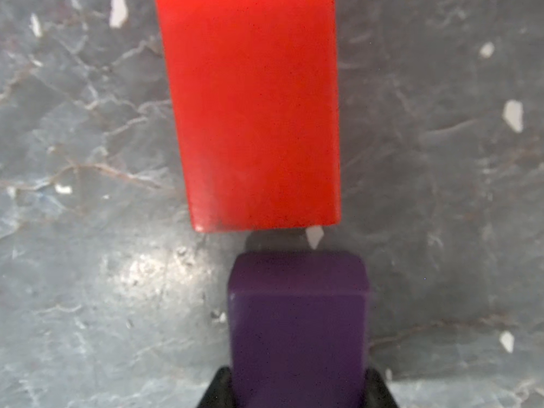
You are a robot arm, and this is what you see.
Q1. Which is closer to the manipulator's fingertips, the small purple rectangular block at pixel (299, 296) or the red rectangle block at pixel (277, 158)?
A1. The small purple rectangular block

